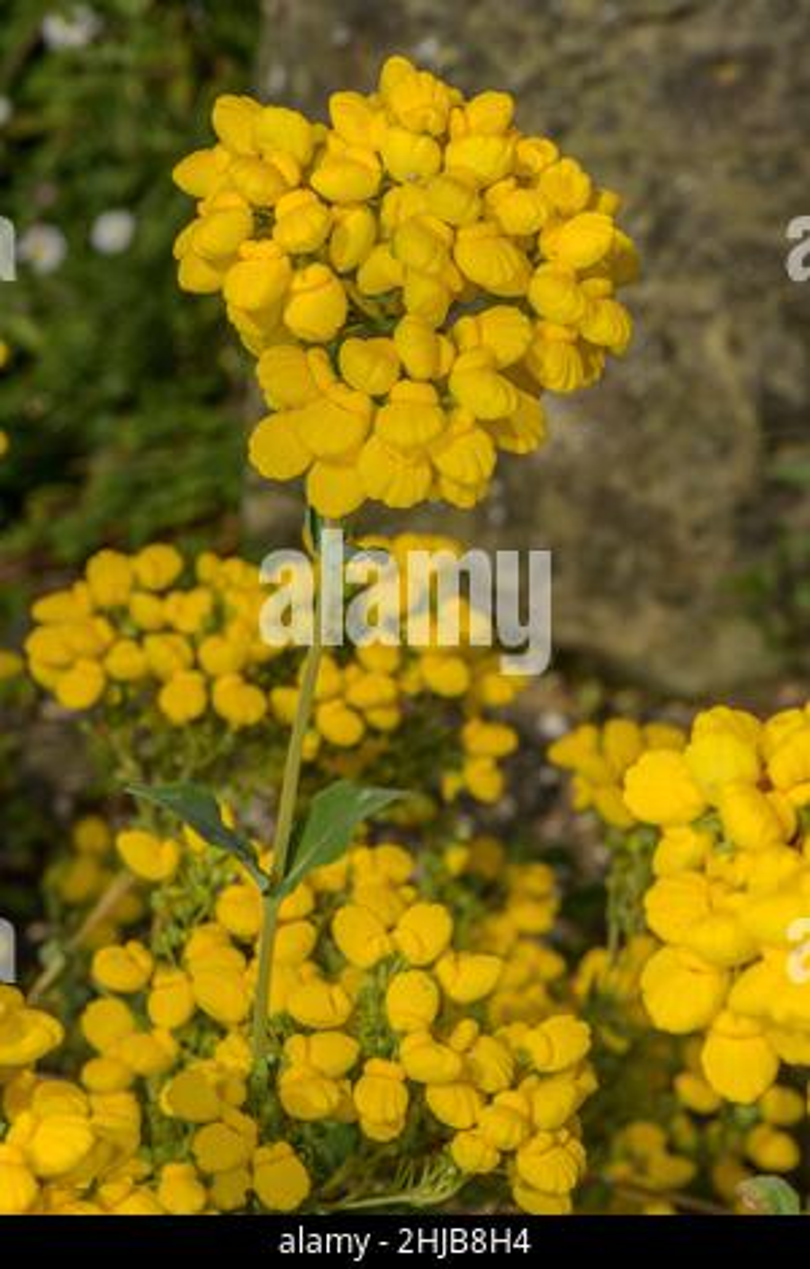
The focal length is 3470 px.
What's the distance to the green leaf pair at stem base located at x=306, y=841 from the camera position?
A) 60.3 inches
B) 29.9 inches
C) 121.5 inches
B
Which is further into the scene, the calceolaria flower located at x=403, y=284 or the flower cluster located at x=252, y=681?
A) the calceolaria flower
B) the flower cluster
B
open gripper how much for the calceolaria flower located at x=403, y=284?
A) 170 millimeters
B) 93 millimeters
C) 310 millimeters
B
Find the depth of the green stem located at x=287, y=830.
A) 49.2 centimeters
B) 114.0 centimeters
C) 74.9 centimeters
C
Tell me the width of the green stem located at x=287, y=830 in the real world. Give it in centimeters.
0.3 centimeters.
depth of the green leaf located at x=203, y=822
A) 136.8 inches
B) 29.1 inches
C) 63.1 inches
B
